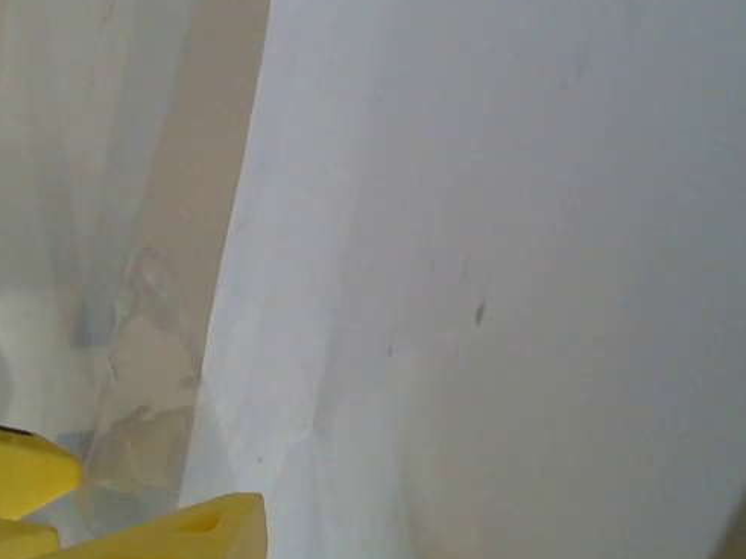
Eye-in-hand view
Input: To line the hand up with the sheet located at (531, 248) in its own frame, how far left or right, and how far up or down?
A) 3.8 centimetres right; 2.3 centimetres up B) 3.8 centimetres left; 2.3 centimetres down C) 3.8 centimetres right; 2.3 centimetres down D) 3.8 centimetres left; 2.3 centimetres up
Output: A)
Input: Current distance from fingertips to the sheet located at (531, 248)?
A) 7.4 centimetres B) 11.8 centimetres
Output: A)
